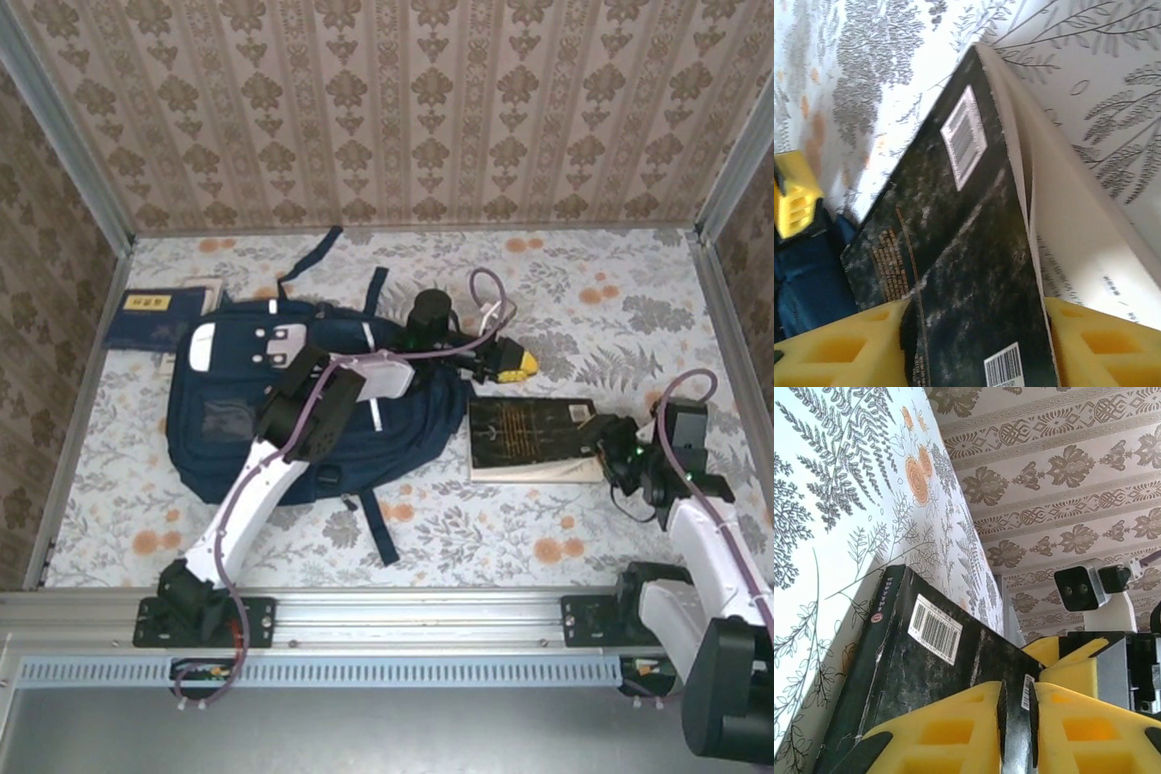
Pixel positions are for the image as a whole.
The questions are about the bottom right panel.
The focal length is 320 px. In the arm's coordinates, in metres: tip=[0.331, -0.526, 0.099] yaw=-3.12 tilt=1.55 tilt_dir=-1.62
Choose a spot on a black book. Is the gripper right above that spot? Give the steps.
Black book: at (913, 665)
Going straight down, the gripper lands at: (787, 738)
Gap right in the image ≈ 0.024 m
Gap up in the image ≈ 0.051 m
Image right, in the arm's axes = (cos(yaw), sin(yaw)) = (cos(-3.12), sin(-3.12)) = (-1.000, -0.022)
Image up, in the arm's axes = (-sin(yaw), cos(yaw)) = (0.022, -1.000)
Move = gap right × image right + gap up × image up = 0.024 × (-1.000, -0.022) + 0.051 × (0.022, -1.000) = (-0.023, -0.052) m
Goal = tip + move = (0.331, -0.526) + (-0.023, -0.052) = (0.308, -0.578) m
Distance to move = √((-0.023)² + (-0.052)²) = 0.057 m
Lined up (within 0.02 m)? 0.057 ≥ 0.02, so no
